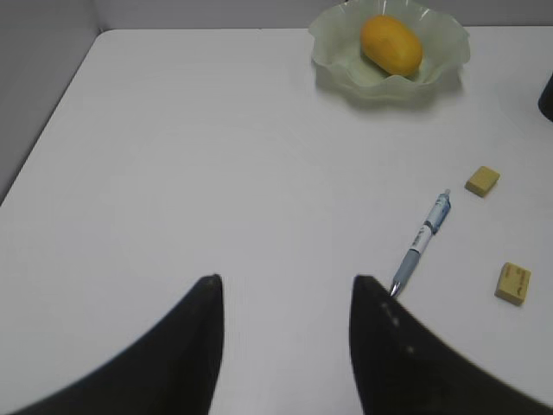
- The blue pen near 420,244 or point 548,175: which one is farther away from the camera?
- Comparing the blue pen near 420,244 with point 548,175, the object at greater depth is point 548,175.
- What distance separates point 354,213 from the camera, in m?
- From the viewpoint of this photo, point 354,213 is 0.442 m away.
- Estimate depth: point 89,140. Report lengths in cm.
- Point 89,140 lies at roughly 52.5 cm from the camera.
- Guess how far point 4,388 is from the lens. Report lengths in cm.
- Point 4,388 lies at roughly 33.6 cm from the camera.
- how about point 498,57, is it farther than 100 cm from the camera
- Nope
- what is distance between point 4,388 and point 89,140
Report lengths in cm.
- Straight-line distance, point 4,388 to point 89,140: 28.9 cm.
